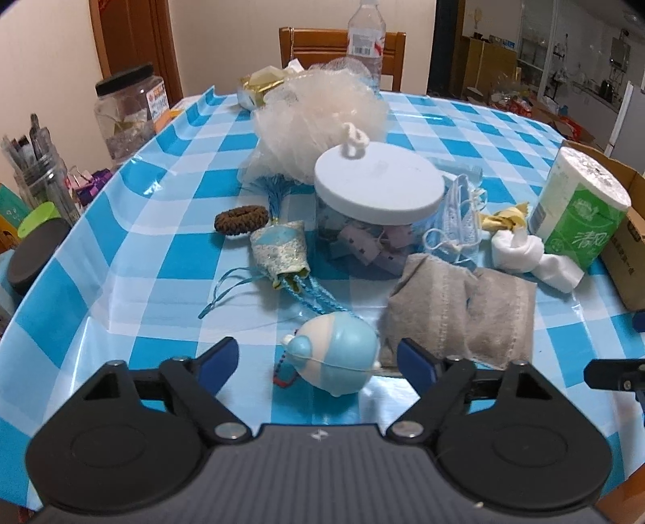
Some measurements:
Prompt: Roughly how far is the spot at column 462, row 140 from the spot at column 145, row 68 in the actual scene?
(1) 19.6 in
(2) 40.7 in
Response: 1

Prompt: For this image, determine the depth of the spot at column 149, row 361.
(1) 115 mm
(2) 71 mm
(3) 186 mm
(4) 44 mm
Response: 3

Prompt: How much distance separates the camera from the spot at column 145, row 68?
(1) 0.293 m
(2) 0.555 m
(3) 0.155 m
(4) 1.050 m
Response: 1

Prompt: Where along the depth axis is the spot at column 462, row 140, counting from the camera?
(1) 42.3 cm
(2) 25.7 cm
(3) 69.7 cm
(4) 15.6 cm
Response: 1

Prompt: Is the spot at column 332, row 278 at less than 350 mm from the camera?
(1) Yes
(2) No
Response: 1

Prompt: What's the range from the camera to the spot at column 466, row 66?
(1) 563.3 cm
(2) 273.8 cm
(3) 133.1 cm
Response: 2

